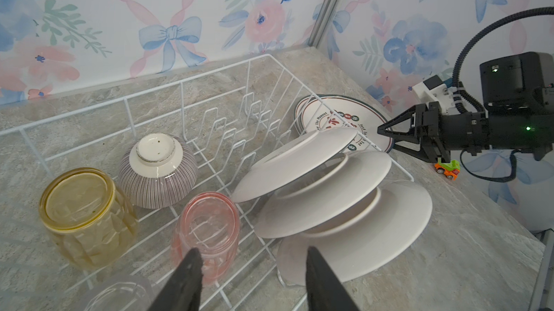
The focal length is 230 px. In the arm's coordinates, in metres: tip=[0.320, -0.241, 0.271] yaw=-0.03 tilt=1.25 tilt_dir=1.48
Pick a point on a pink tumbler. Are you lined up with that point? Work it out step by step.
Pink tumbler: at (208, 222)
Spot straight below the gripper: below the picture
Offset right in the picture: about -0.016 m
Offset up in the picture: about 0.077 m
Picture right, in the arm's axes = (cos(yaw), sin(yaw)) = (cos(-0.03), sin(-0.03)) = (1.000, -0.030)
Picture up, in the arm's axes = (-sin(yaw), cos(yaw)) = (0.030, 1.000)
Move = offset right * picture right + offset up * picture up = -0.016 * (1.000, -0.030) + 0.077 * (0.030, 1.000) = (-0.014, 0.077) m
Target = tip + move = (0.320, -0.241) + (-0.014, 0.077) = (0.306, -0.164) m
Distance to move = sqrt((-0.014)^2 + 0.077^2) = 0.078 m
Lined up (within 0.02 m)? 0.078 >= 0.02, so no
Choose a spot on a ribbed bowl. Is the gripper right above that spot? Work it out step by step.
Ribbed bowl: at (151, 193)
Spot straight below the gripper: below the picture
Offset right in the picture: about -0.095 m
Offset up in the picture: about 0.131 m
Picture right, in the arm's axes = (cos(yaw), sin(yaw)) = (cos(-0.03), sin(-0.03)) = (1.000, -0.030)
Picture up, in the arm's axes = (-sin(yaw), cos(yaw)) = (0.030, 1.000)
Move = offset right * picture right + offset up * picture up = -0.095 * (1.000, -0.030) + 0.131 * (0.030, 1.000) = (-0.091, 0.134) m
Target = tip + move = (0.320, -0.241) + (-0.091, 0.134) = (0.229, -0.107) m
Distance to move = sqrt((-0.091)^2 + 0.134^2) = 0.162 m
Lined up (within 0.02 m)? 0.162 >= 0.02, so no
